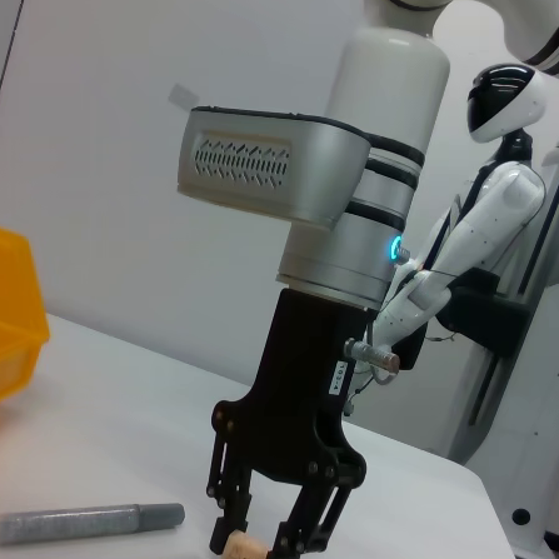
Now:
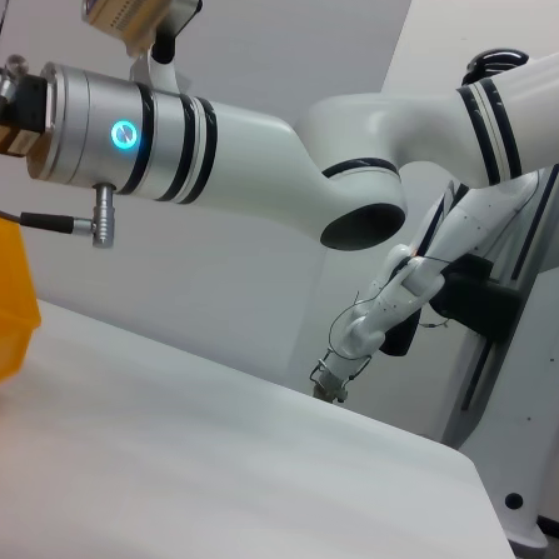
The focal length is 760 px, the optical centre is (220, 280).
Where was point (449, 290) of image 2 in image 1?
[456, 304]
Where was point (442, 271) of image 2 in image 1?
[448, 285]
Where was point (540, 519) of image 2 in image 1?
[548, 535]
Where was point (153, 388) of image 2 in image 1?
[159, 402]
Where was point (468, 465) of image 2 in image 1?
[473, 479]
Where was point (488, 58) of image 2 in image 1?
[494, 72]
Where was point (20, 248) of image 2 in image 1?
[30, 262]
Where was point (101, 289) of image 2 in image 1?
[109, 303]
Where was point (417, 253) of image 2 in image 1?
[423, 266]
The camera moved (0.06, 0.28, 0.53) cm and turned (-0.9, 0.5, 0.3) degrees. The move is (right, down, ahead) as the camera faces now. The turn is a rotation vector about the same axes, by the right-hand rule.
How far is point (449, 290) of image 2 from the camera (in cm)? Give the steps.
Same point in image 1: (456, 304)
Lens distortion: small
Corrected for the turn = (456, 304) rotated by (0.9, -0.5, -0.3) degrees = (449, 291)
Disparity in y = 291 - 290 = 1 px, too small to triangulate
Depth by eye ~ 188.9 cm
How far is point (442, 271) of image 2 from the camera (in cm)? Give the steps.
Same point in image 1: (448, 285)
Lens distortion: small
Corrected for the turn = (448, 285) rotated by (0.9, -0.5, -0.3) degrees = (441, 272)
Disparity in x = 441 - 442 = -1 px, too small to triangulate
Depth by eye ~ 187.2 cm
